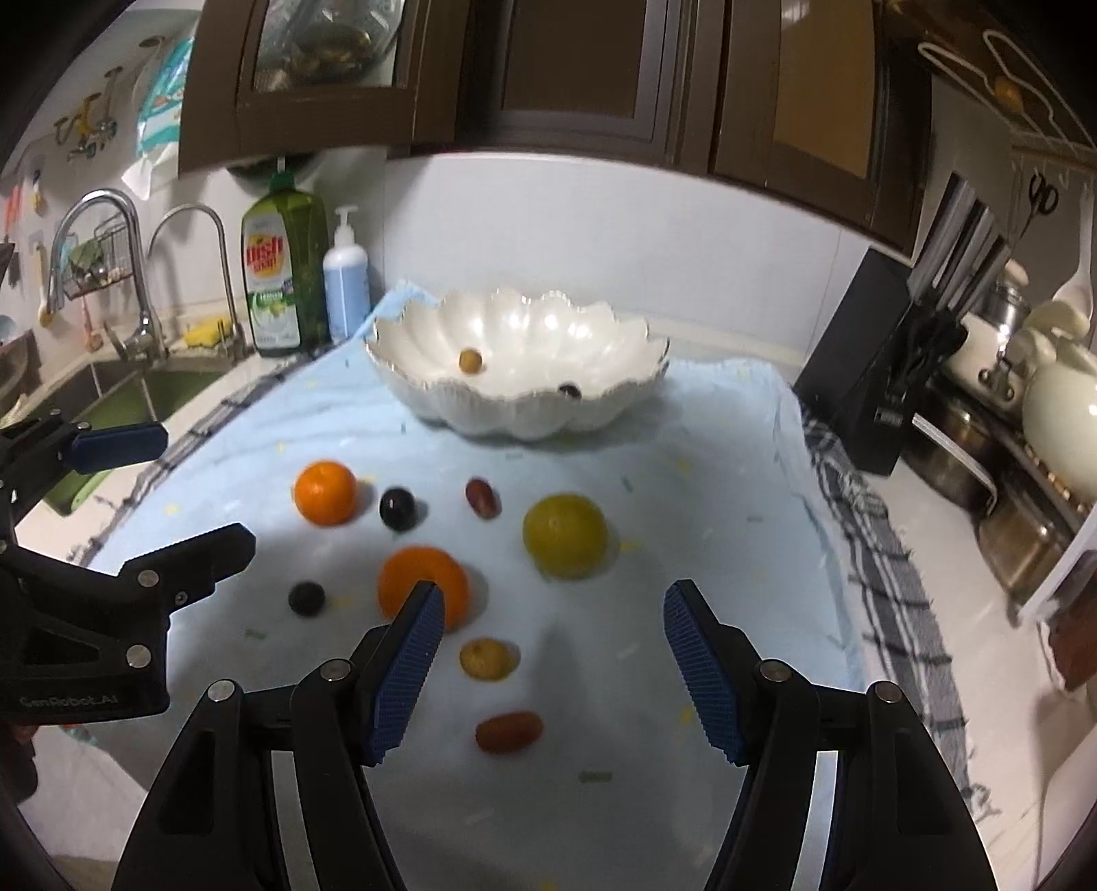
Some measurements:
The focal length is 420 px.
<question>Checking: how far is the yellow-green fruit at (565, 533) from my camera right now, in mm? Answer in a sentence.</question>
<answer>The camera sees the yellow-green fruit at (565, 533) at a depth of 222 millimeters.</answer>
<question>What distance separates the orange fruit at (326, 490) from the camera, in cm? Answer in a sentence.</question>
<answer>Measured from the camera, the orange fruit at (326, 490) is 24.0 centimeters away.</answer>
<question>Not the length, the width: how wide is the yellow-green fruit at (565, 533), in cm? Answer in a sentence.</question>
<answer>Width-wise, the yellow-green fruit at (565, 533) comes in at 4.7 centimeters.</answer>
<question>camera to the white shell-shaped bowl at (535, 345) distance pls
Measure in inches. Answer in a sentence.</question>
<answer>The distance between the lens and the white shell-shaped bowl at (535, 345) is 19.0 inches.</answer>
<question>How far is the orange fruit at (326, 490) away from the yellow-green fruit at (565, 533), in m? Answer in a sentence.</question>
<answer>The straight-line distance between the orange fruit at (326, 490) and the yellow-green fruit at (565, 533) is 0.153 meters.</answer>
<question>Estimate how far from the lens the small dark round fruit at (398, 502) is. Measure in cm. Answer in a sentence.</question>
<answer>The camera sees the small dark round fruit at (398, 502) at a depth of 25.0 centimeters.</answer>
